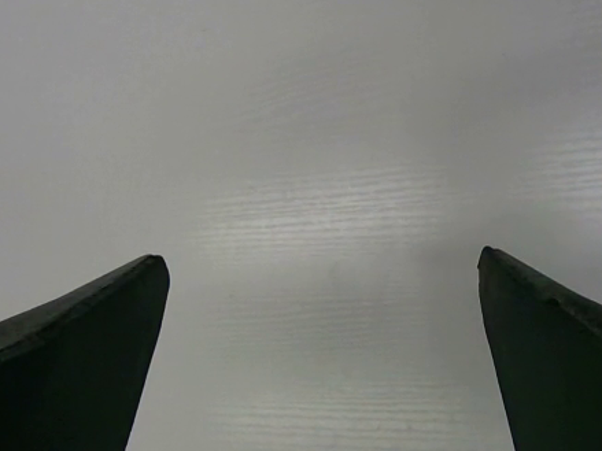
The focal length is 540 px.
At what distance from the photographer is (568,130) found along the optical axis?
24.8 cm

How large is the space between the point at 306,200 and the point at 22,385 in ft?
0.74

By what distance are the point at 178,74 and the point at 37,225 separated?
15.3 centimetres

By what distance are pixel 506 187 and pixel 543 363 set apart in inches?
6.86

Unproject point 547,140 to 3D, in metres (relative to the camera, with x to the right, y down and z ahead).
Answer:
(0.119, -0.041, 0.251)

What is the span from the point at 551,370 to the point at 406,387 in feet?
0.64

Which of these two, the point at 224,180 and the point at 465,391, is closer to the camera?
the point at 465,391

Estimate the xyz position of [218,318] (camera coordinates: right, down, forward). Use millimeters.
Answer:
(-48, 55, 329)

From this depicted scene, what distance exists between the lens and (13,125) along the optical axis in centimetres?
40.5

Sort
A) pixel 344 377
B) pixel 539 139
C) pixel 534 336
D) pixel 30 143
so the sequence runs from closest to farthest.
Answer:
pixel 534 336 → pixel 539 139 → pixel 344 377 → pixel 30 143

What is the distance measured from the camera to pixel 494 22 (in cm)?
26.1

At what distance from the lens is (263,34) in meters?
0.32

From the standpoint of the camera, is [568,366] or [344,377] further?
[344,377]

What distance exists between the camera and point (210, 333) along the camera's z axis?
1.088ft

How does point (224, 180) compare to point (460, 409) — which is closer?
point (460, 409)

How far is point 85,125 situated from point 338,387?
0.788ft

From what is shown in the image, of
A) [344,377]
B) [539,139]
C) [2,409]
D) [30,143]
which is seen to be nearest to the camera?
[2,409]

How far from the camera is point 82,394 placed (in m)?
0.11

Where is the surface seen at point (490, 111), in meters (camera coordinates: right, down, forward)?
(0.095, -0.057, 0.262)

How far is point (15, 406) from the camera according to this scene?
0.281ft

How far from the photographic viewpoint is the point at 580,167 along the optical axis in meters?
0.25

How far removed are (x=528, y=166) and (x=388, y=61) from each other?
9.2cm

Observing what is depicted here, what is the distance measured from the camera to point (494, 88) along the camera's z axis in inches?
10.30
